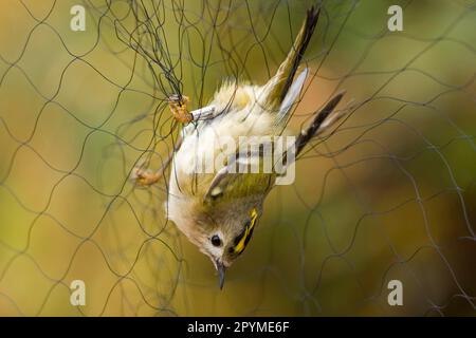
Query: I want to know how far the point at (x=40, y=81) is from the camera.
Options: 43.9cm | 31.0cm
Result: 43.9cm
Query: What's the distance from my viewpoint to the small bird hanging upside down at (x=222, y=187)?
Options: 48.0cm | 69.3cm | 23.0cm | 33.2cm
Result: 33.2cm
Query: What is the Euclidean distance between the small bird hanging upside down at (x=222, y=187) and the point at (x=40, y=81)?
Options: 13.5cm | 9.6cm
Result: 13.5cm
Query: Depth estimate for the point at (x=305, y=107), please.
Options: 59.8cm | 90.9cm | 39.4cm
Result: 39.4cm
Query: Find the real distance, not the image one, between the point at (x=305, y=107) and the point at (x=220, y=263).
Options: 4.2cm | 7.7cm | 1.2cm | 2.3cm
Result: 7.7cm
